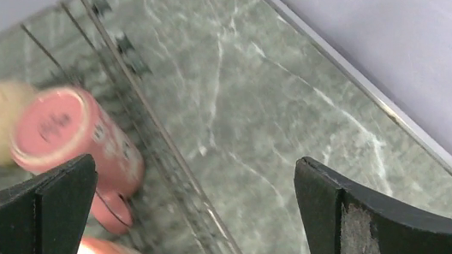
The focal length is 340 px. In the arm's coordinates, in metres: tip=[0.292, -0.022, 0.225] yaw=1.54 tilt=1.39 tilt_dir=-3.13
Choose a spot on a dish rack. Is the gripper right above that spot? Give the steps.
Dish rack: at (179, 231)
Going straight down, the gripper lands at: (247, 243)
Gap right in the picture ≈ -0.071 m
Gap up in the picture ≈ 0.014 m
Picture right, in the arm's axes = (cos(yaw), sin(yaw)) = (cos(1.54), sin(1.54)) = (0.031, 1.000)
Picture up, in the arm's axes = (-sin(yaw), cos(yaw)) = (-1.000, 0.031)
Move = gap right × picture right + gap up × picture up = -0.071 × (0.031, 1.000) + 0.014 × (-1.000, 0.031) = (-0.016, -0.071) m
Goal = tip + move = (0.292, -0.022) + (-0.016, -0.071) = (0.276, -0.093) m
Length of the move = √((-0.016)² + (-0.071)²) = 0.073 m
Lined up (within 0.02 m)? 0.073 ≥ 0.02, so no
